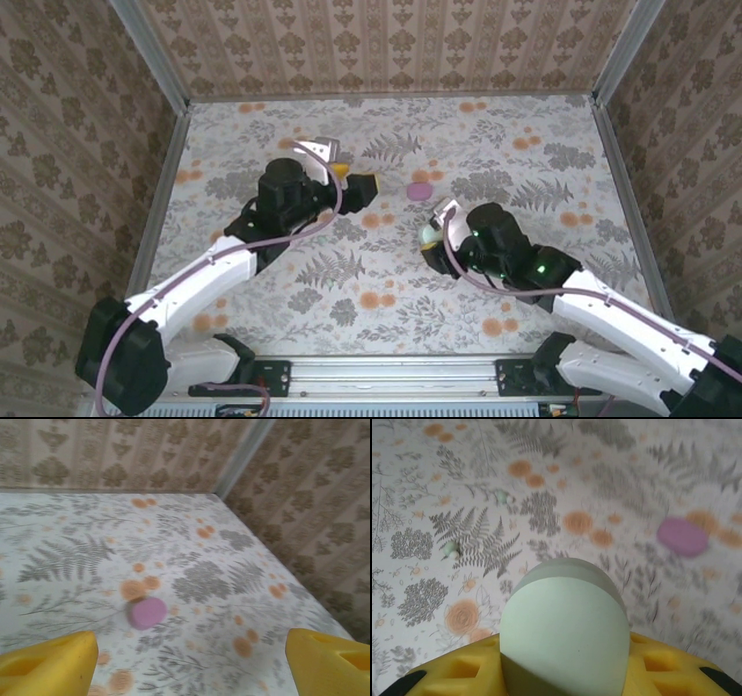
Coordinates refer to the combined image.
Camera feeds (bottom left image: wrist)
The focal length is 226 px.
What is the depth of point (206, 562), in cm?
52.6
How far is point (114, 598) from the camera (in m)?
0.362
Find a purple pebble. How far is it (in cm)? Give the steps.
Location: (146, 612)
Edges: (130, 621), (165, 604)
Span in the image = √((165 - 130)² + (621 - 604)²) = 39 px
Real span ≈ 6.1 cm
Depth = focal length · real span / span in the image = 226 · 6.1 / 39 = 35.3 cm
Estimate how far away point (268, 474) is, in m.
0.728
